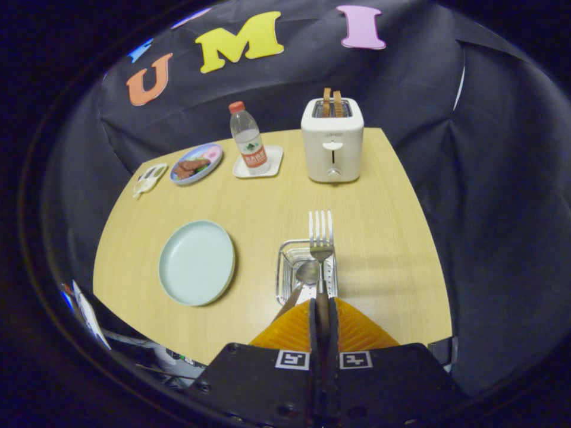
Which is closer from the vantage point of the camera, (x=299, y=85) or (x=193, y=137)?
(x=299, y=85)

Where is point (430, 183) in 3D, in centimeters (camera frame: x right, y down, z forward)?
(68.0, -17.5, 71.1)

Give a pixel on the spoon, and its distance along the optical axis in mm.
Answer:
(306, 273), 287 mm

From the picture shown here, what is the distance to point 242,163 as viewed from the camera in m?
0.547

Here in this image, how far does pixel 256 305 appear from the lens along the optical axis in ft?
0.977

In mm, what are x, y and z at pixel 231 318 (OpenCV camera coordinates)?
(-111, 211, 286)

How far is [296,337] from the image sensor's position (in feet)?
0.260

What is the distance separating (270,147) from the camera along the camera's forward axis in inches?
22.40

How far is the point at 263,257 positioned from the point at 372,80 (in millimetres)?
754

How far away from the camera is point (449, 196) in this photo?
0.573 meters

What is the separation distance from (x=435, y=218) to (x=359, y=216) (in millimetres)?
632

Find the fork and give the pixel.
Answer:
(320,238)

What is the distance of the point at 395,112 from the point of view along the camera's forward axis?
0.560 metres

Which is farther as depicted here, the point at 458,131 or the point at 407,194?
the point at 458,131

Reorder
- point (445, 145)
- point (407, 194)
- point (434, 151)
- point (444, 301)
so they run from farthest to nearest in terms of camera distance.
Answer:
point (434, 151), point (445, 145), point (407, 194), point (444, 301)

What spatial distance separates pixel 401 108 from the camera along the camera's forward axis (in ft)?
1.764

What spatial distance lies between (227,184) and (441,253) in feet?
2.992

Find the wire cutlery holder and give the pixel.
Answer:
(292,249)

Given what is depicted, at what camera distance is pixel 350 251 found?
0.328m

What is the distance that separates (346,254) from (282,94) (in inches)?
26.71
